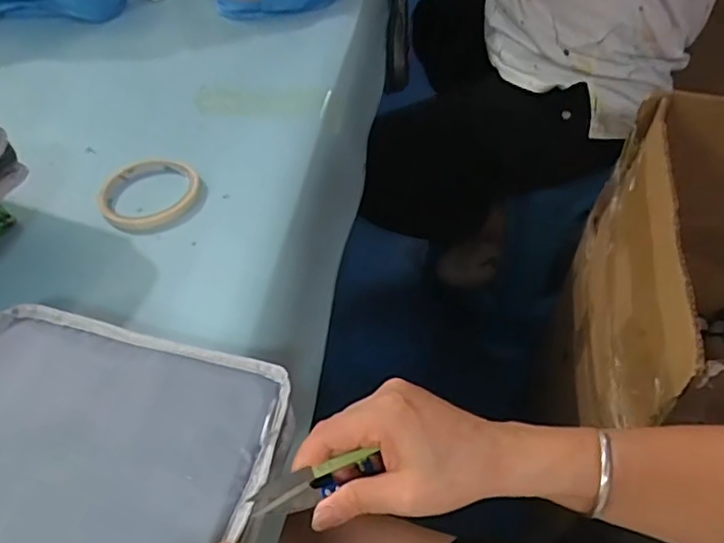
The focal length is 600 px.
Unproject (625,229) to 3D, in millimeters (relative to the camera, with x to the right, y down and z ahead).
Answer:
(303, -49, 684)

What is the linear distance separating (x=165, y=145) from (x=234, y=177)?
8.9 centimetres

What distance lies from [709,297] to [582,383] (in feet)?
1.355

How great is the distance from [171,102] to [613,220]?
54.1cm

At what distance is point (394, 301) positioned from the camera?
4.066ft

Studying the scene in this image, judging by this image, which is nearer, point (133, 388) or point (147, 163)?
point (133, 388)

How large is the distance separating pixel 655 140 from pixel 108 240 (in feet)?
1.864

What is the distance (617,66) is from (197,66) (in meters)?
0.543

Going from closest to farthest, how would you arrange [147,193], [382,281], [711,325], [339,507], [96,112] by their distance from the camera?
1. [339,507]
2. [147,193]
3. [96,112]
4. [711,325]
5. [382,281]

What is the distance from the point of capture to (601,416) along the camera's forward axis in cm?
62.9

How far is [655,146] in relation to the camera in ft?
2.112

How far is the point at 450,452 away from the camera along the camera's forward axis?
13.33 inches

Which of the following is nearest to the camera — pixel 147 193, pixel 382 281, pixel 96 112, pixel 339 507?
pixel 339 507

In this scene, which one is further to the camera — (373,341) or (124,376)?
(373,341)

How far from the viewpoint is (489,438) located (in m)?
0.352

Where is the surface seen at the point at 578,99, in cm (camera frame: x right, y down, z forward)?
(30.3, -24.1, 83.3)

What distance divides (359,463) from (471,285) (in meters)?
0.837

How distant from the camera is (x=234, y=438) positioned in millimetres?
374

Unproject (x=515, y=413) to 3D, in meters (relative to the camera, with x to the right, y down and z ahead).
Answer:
(0.327, 0.303, 1.270)

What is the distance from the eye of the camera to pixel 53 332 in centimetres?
41.3

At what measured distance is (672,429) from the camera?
0.381 metres

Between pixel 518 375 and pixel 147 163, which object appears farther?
pixel 518 375

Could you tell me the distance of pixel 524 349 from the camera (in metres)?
1.221
